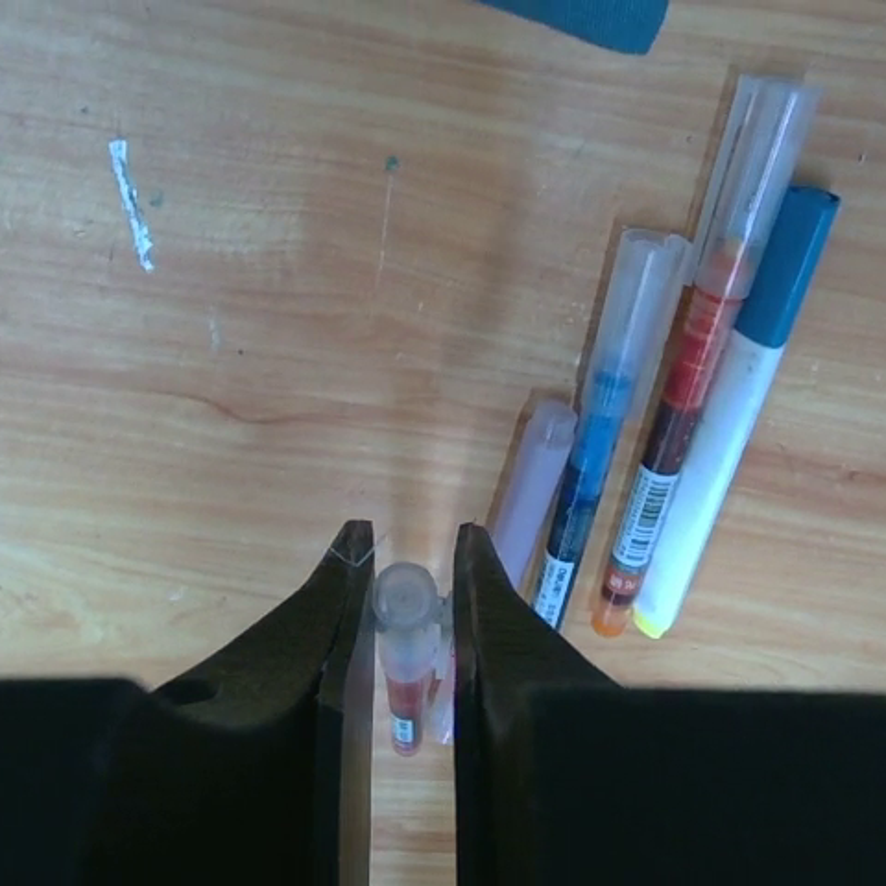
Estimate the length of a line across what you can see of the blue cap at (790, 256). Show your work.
Real size ≈ 3.1 cm
Edges: (757, 342), (817, 188)
Size in pixels = √((817 - 757)² + (342 - 188)²) = 165 px
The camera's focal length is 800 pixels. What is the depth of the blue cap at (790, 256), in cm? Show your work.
Distance from the camera = focal length × real size / size in pixels = 800 × 3.1 / 165 = 15.0 cm
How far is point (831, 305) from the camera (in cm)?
17.2
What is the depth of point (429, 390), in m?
0.180
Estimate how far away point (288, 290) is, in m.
0.164
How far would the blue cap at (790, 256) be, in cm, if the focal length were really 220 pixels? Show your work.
Distance from the camera = focal length × real size / size in pixels = 220 × 3.1 / 165 = 4.1 cm
